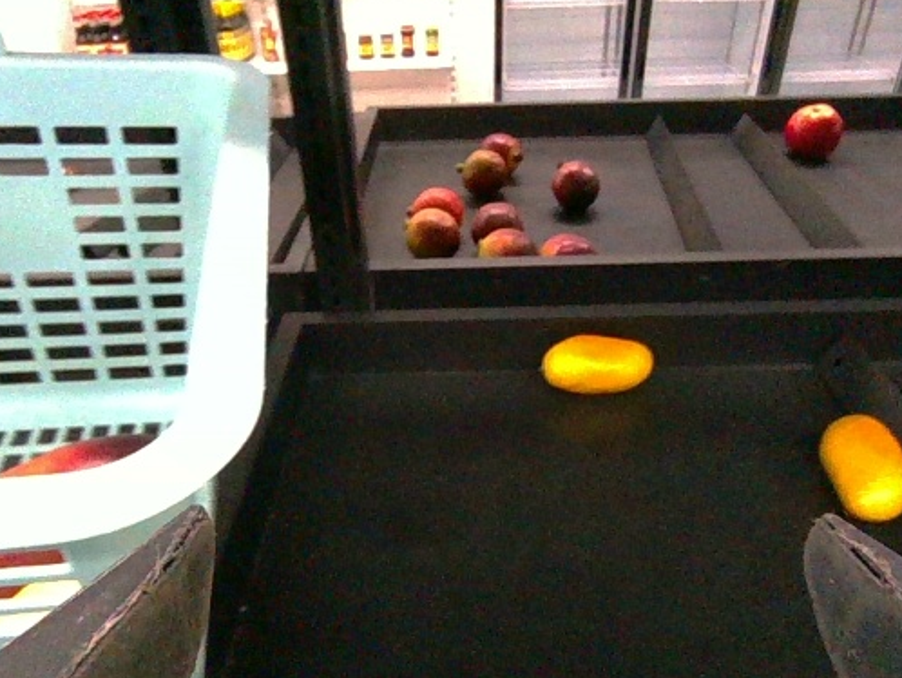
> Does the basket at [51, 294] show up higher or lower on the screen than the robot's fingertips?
higher
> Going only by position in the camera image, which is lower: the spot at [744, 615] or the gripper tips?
the spot at [744, 615]
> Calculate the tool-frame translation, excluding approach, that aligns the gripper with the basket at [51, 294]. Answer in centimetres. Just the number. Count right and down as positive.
(-22.6, 8.8)
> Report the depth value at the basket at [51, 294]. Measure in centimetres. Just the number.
39.0
